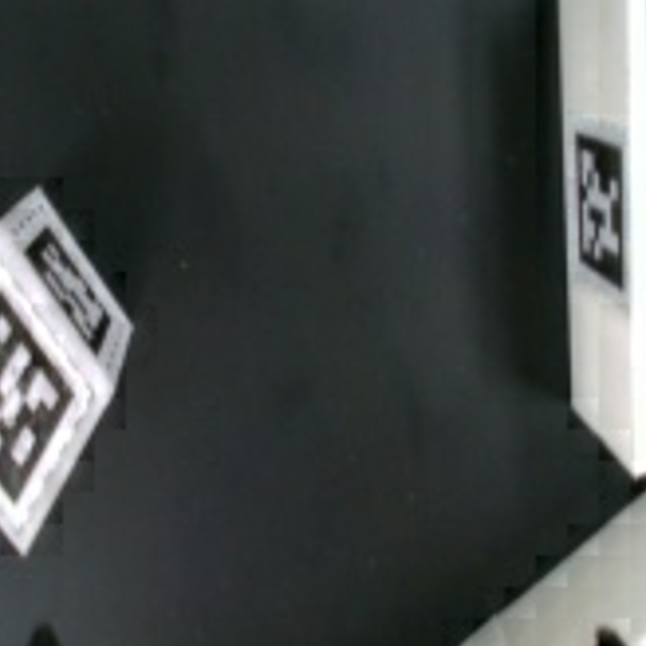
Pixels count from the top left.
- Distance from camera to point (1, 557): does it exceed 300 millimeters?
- nope
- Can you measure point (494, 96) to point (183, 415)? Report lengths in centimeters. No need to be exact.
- Just about 10 centimeters.
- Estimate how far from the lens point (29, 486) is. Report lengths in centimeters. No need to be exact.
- Point (29, 486) sits about 13 centimeters away.
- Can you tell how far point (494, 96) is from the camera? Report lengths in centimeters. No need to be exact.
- Point (494, 96) sits about 17 centimeters away.
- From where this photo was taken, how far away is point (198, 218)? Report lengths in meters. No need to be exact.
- Roughly 0.16 meters.
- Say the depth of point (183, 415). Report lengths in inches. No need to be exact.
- It's about 7 inches away.
